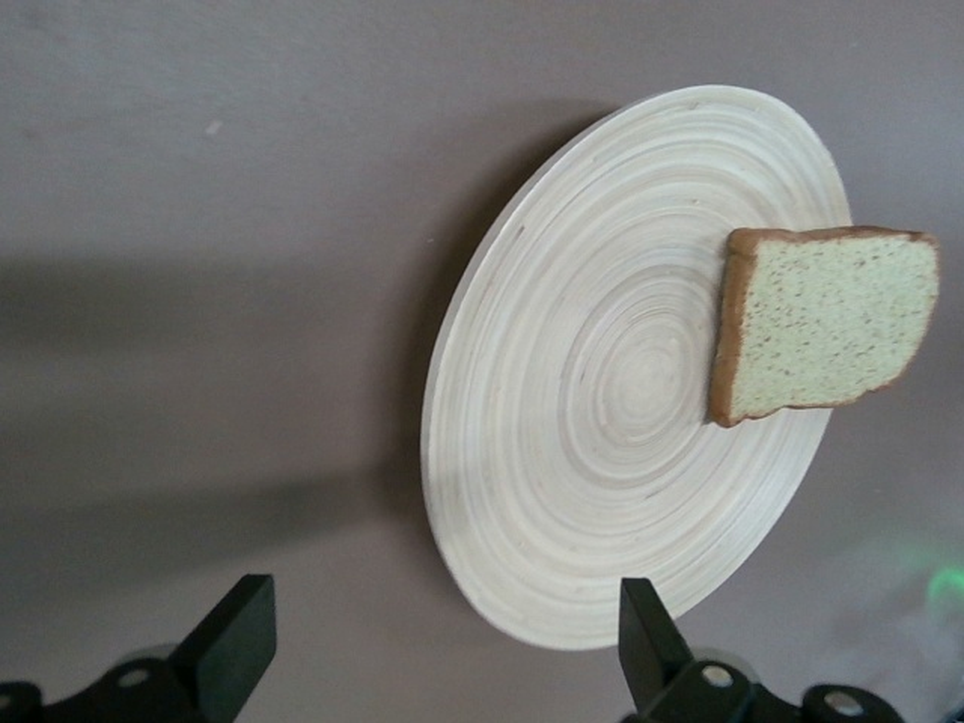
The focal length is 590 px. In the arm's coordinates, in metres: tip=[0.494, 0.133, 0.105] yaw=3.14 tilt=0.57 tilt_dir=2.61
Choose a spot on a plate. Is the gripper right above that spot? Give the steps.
Plate: at (603, 392)
Going straight down, the gripper lands at: (341, 436)
Gap right in the image ≈ 0.138 m
Gap up in the image ≈ -0.008 m, after correcting for the viewing angle (in raw pixels, the point is above the landing spot)
Image right, in the arm's axes = (cos(yaw), sin(yaw)) = (cos(3.14), sin(3.14)) = (-1.000, 0.002)
Image up, in the arm's axes = (-sin(yaw), cos(yaw)) = (-0.002, -1.000)
Move = gap right × image right + gap up × image up = 0.138 × (-1.000, 0.002) + (-0.008) × (-0.002, -1.000) = (-0.138, 0.008) m
Target = tip + move = (0.494, 0.133) + (-0.138, 0.008) = (0.356, 0.141) m
Length of the move = √((-0.138)² + 0.008²) = 0.138 m
Lined up (within 0.02 m)? 0.138 ≥ 0.02, so no
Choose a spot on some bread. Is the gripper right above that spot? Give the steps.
Bread: at (821, 323)
Going straight down, the gripper lands at: (341, 436)
Gap right in the image ≈ 0.272 m
Gap up in the image ≈ 0.016 m
Image right, in the arm's axes = (cos(yaw), sin(yaw)) = (cos(3.14), sin(3.14)) = (-1.000, 0.002)
Image up, in the arm's axes = (-sin(yaw), cos(yaw)) = (-0.002, -1.000)
Move = gap right × image right + gap up × image up = 0.272 × (-1.000, 0.002) + 0.016 × (-0.002, -1.000) = (-0.272, -0.015) m
Target = tip + move = (0.494, 0.133) + (-0.272, -0.015) = (0.222, 0.118) m
Length of the move = √((-0.272)² + (-0.015)²) = 0.272 m
Lined up (within 0.02 m)? 0.272 ≥ 0.02, so no
